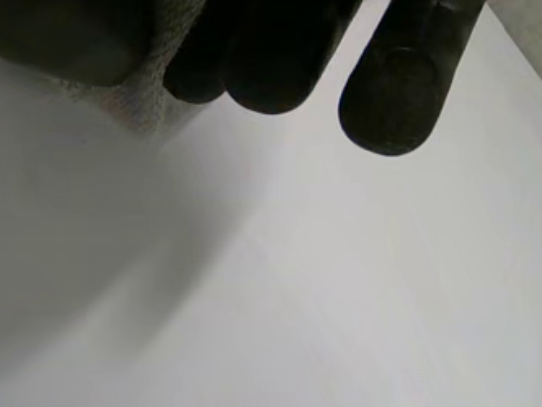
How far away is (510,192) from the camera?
15.80 inches

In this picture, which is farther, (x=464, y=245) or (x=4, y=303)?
(x=464, y=245)

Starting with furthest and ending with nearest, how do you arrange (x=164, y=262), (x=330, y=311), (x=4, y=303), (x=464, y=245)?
1. (x=464, y=245)
2. (x=330, y=311)
3. (x=164, y=262)
4. (x=4, y=303)

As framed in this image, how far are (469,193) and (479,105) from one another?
0.402ft

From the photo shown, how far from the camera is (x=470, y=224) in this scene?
12.97 inches

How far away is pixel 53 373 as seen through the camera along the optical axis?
0.128 m

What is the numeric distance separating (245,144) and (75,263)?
0.087m

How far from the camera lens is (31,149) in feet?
0.486

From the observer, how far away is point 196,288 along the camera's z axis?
0.553 ft

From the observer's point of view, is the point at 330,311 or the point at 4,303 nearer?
the point at 4,303

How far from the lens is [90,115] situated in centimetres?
16.8

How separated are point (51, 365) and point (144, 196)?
5.5 centimetres

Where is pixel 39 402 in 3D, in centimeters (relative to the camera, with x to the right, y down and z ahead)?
(-4.5, 3.9, 12.3)

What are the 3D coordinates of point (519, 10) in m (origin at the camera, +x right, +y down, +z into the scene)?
(0.241, -0.189, 0.647)

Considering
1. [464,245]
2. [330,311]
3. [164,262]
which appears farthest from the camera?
[464,245]

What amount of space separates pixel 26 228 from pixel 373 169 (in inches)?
6.73

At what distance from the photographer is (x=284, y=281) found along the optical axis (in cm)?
19.7

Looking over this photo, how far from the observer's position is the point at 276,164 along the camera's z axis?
224 mm

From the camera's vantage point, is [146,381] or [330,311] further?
[330,311]

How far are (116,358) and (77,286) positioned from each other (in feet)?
0.059

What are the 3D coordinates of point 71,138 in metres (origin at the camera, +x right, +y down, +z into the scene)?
(-0.051, -0.017, 0.159)

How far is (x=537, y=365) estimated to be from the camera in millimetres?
313

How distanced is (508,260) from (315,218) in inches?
6.26
